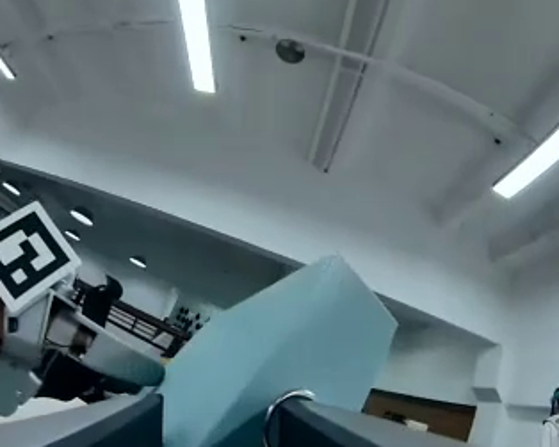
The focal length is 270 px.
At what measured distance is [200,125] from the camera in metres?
3.431

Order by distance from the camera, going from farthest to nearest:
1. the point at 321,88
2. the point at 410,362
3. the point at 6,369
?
the point at 410,362 → the point at 321,88 → the point at 6,369

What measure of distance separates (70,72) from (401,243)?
5.081 metres

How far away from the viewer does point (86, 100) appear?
360.8cm

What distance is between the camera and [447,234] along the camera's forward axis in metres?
3.103

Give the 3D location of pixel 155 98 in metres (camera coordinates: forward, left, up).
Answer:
(3.325, 1.592, 1.750)

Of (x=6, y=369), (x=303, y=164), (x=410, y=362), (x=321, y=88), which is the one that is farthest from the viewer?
(x=410, y=362)

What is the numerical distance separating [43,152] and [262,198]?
3.411 metres

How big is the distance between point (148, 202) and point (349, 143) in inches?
89.75

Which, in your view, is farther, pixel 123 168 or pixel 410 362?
pixel 410 362

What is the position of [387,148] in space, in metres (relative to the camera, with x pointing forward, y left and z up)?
(2.843, -1.130, 0.790)

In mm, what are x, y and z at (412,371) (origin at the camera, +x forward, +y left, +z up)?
(3987, -2305, -2335)

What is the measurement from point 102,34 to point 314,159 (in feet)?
9.899

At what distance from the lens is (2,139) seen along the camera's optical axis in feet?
10.375

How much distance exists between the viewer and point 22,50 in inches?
108.86

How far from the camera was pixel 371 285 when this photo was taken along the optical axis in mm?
2707

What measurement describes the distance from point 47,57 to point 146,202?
3.030m

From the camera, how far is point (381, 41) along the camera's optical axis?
190.2 cm

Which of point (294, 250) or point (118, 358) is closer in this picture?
point (118, 358)

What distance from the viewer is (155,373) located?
0.574ft

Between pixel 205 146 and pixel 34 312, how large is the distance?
3.388m

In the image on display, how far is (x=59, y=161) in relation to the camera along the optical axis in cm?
306.9

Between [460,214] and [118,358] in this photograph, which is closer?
[118,358]
